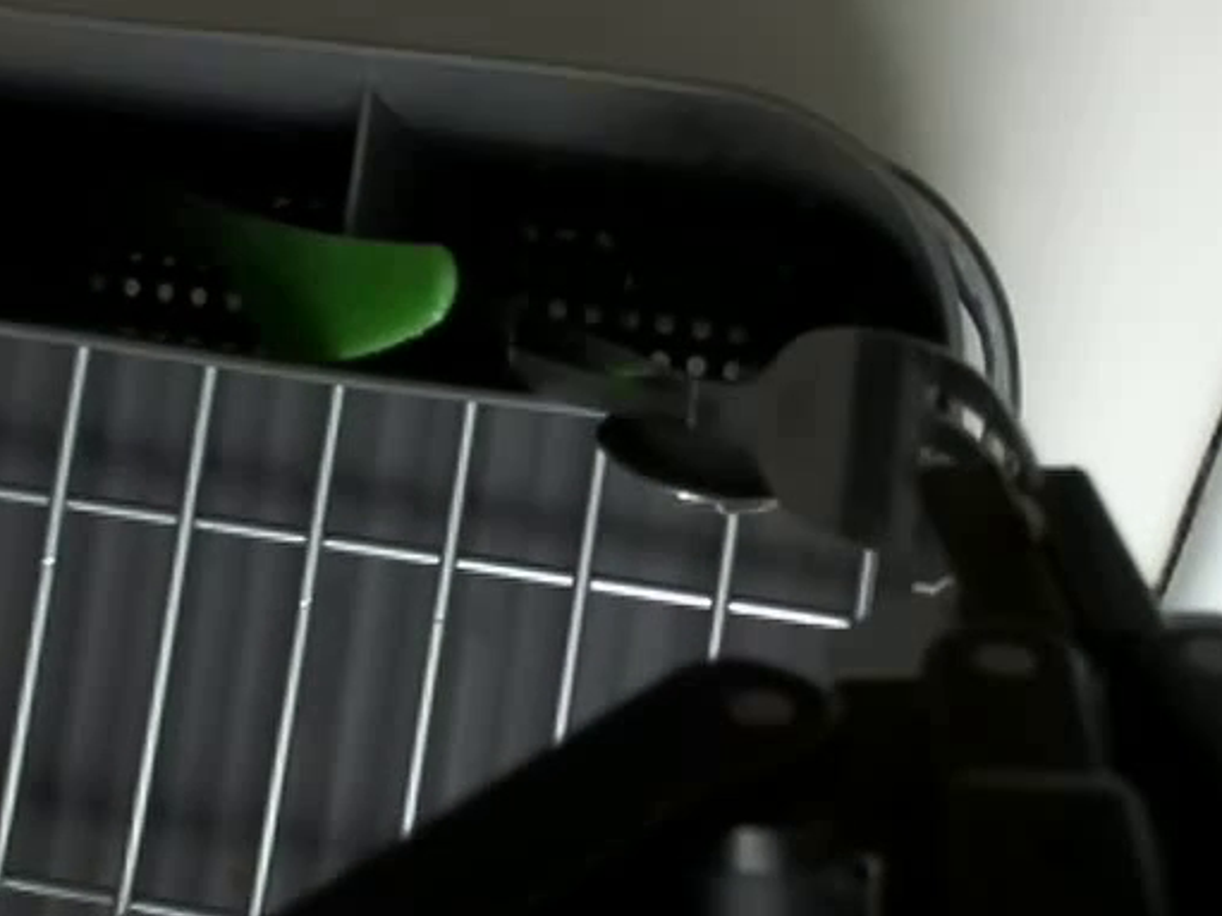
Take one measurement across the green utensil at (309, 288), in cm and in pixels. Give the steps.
True span ≈ 2.2 cm
Edges: (296, 360), (321, 231)
Apparent span = √((321 - 296)² + (360 - 231)²) = 131 px
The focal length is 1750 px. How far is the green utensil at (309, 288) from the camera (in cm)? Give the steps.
Distance from the camera = focal length × true span / apparent span = 1750 × 2.2 / 131 = 29.4 cm
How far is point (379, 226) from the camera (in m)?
0.303
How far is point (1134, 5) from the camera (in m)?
0.426
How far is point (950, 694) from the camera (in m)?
0.123
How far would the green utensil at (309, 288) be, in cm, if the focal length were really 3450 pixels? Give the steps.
Distance from the camera = focal length × true span / apparent span = 3450 × 2.2 / 131 = 57.9 cm
